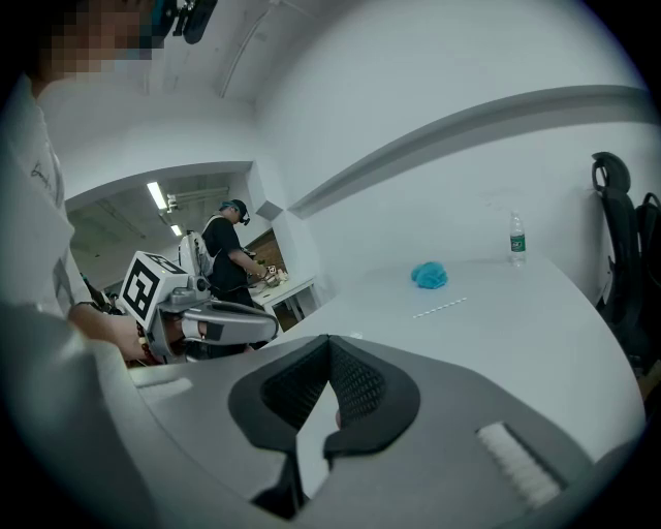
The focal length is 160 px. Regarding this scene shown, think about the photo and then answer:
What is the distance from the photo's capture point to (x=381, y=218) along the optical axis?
1.050 metres

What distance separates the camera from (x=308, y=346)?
92 mm

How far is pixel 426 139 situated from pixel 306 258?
1428mm

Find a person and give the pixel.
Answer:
[233, 248]

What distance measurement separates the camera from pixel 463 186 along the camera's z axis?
2.126 ft

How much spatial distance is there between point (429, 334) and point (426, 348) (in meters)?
0.052

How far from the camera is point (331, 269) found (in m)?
1.586

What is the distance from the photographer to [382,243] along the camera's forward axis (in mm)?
1105

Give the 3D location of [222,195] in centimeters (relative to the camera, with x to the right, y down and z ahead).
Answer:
(-252.6, -153.2, 305.3)

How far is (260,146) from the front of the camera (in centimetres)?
146.2

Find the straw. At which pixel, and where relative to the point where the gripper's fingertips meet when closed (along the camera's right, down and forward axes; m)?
[441,307], offset (0.364, 0.095, 0.328)

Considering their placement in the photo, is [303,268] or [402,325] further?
[303,268]

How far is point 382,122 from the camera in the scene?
694 millimetres

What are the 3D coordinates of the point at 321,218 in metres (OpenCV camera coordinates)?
(-0.090, -0.410, 1.453)

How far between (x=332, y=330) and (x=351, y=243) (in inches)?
34.55

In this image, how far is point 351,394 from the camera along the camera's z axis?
0.075m

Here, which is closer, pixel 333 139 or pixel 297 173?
pixel 333 139

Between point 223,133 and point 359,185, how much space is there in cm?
157.0

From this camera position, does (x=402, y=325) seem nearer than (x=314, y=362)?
No
